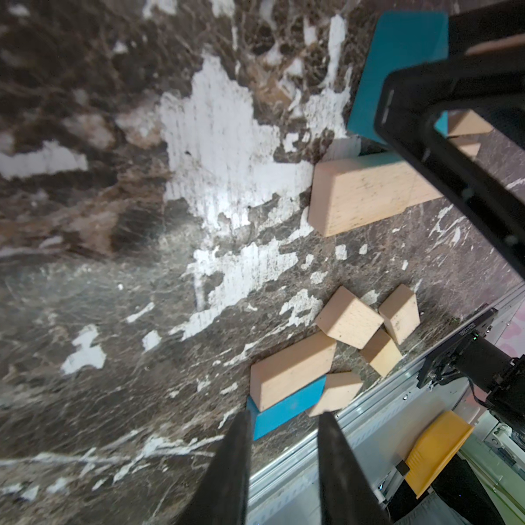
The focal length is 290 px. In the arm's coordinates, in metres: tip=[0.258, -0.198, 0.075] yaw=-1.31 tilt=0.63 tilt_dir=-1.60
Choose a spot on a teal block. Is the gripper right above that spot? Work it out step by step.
Teal block: at (305, 398)
Going straight down, the gripper lands at: (206, 307)
Offset right in the picture ≈ 0.051 m
Offset up in the picture ≈ -0.103 m
Picture right, in the arm's axes = (cos(yaw), sin(yaw)) = (cos(-1.31), sin(-1.31)) = (0.258, -0.966)
Picture up, in the arm's axes = (-sin(yaw), cos(yaw)) = (0.966, 0.258)
Move = offset right × picture right + offset up × picture up = 0.051 × (0.258, -0.966) + (-0.103) × (0.966, 0.258) = (-0.086, -0.076) m
Goal = tip + move = (0.258, -0.198) + (-0.086, -0.076) = (0.172, -0.274) m
Distance to move = √((-0.086)² + (-0.076)²) = 0.115 m
Lined up (within 0.02 m)? 0.115 ≥ 0.02, so no
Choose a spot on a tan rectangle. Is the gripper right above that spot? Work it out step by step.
Tan rectangle: at (287, 370)
Going straight down, the gripper lands at: (206, 307)
Offset right in the picture ≈ 0.036 m
Offset up in the picture ≈ -0.060 m
Picture right, in the arm's axes = (cos(yaw), sin(yaw)) = (cos(-1.31), sin(-1.31)) = (0.258, -0.966)
Picture up, in the arm's axes = (-sin(yaw), cos(yaw)) = (0.966, 0.258)
Move = offset right × picture right + offset up × picture up = 0.036 × (0.258, -0.966) + (-0.060) × (0.966, 0.258) = (-0.049, -0.050) m
Goal = tip + move = (0.258, -0.198) + (-0.049, -0.050) = (0.209, -0.248) m
Distance to move = √((-0.049)² + (-0.050)²) = 0.070 m
Lined up (within 0.02 m)? 0.070 ≥ 0.02, so no
